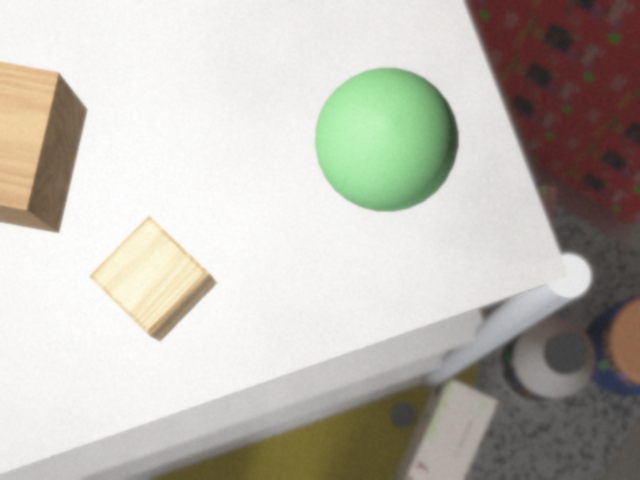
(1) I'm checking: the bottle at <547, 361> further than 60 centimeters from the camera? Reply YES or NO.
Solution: YES
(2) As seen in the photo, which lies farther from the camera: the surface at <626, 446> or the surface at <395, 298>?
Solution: the surface at <626, 446>
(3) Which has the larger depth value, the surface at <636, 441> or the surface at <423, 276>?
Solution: the surface at <636, 441>
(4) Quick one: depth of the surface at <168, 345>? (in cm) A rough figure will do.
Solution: 38 centimeters
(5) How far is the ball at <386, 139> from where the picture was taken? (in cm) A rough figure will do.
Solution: 35 centimeters
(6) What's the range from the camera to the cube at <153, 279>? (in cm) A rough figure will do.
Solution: 36 centimeters
